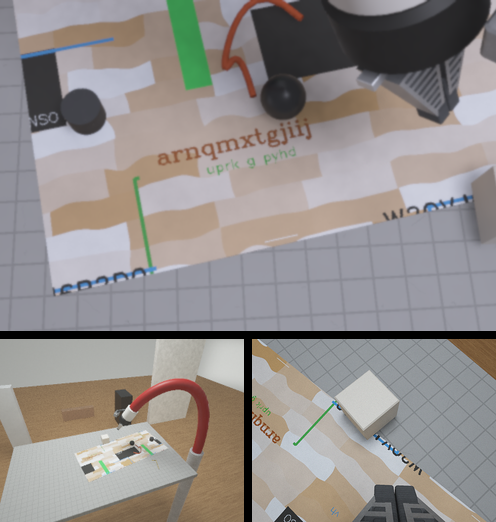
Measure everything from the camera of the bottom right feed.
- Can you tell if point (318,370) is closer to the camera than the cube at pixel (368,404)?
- no
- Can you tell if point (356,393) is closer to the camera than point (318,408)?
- yes
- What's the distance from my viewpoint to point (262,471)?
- 22.9 cm
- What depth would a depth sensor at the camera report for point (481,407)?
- 23.8 cm
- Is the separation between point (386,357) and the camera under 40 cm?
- yes
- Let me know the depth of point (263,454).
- 23.5 cm
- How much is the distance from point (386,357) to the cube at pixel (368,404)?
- 10.8 cm
